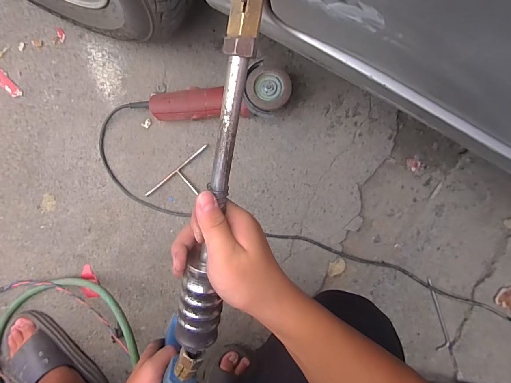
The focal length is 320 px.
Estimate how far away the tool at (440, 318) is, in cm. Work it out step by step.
Edges: (430, 279), (440, 350)
Physical size across the line of sight ≈ 16.9 cm
Size in the image = √((440 − 430)² + (350 − 279)²) = 72 px
Distance = focal length × physical size ÷ size in the image = 320 × 16.9 ÷ 72 = 75.1 cm
